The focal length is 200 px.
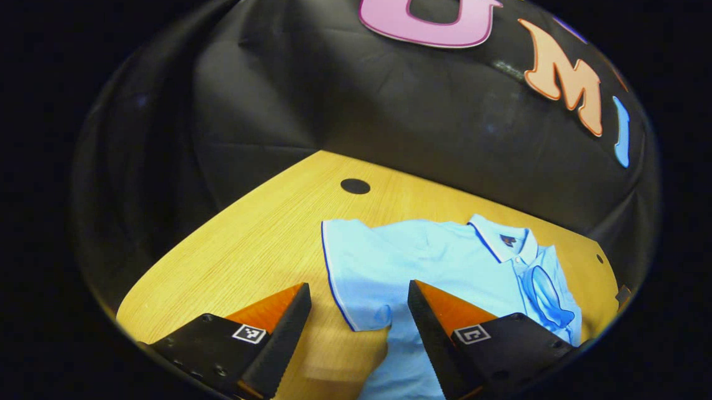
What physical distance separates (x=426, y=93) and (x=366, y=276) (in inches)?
14.31

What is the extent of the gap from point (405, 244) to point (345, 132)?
11.54 inches

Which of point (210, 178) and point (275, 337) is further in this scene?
point (210, 178)

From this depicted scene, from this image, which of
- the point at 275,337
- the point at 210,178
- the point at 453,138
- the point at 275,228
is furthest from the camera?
the point at 210,178

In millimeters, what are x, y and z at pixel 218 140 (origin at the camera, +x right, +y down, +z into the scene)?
(-368, -181, 418)

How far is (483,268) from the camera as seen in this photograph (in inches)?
8.37

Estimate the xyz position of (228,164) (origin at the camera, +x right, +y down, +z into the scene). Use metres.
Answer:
(-0.347, -0.110, 0.456)

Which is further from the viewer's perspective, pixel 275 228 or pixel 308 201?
pixel 308 201

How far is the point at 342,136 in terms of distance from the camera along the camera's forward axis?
1.350 feet

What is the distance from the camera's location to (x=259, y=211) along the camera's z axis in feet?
0.783

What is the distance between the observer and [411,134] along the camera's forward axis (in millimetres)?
371

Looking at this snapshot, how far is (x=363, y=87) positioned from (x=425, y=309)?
409 mm

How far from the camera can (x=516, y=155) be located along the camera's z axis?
31.3 centimetres

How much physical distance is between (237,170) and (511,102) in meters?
0.672

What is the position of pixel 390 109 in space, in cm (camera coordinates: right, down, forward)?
(6.6, -20.2, 35.2)

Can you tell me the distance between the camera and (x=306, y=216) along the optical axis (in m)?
0.246

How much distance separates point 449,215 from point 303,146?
34.9 centimetres

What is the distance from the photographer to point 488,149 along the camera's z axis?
0.333m

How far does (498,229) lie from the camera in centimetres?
29.6

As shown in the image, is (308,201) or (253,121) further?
(253,121)

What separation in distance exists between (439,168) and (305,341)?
0.408 m

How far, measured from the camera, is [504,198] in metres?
0.374

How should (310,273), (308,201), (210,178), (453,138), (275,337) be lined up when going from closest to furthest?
1. (275,337)
2. (310,273)
3. (308,201)
4. (453,138)
5. (210,178)
